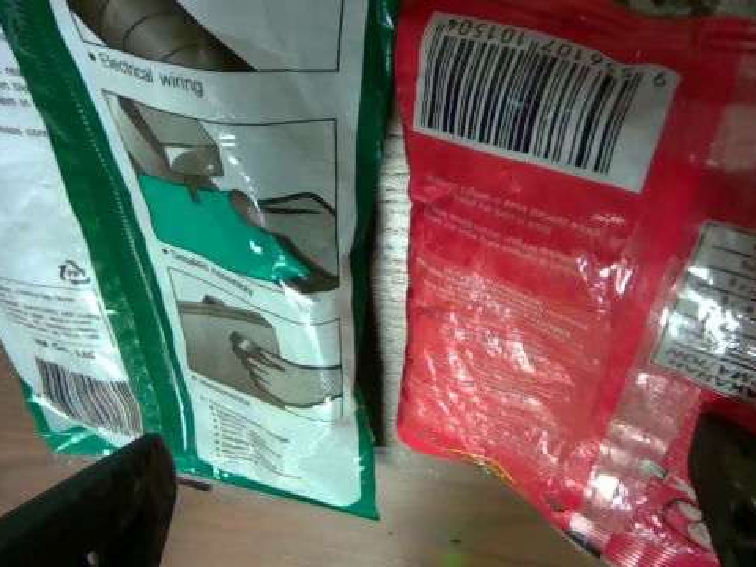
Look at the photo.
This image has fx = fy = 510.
Along where the gripper points, the separation between its tips and the white barcode label seen at [526, 96] is 0.6 inches.
Looking through the wrist camera, the vertical separation between the gripper's forward line and the packet seen at [145, 213] is 1.5 inches up.
The lateral shift required before the jaws line up with the packet seen at [145, 213] is 2.5 inches to the left.
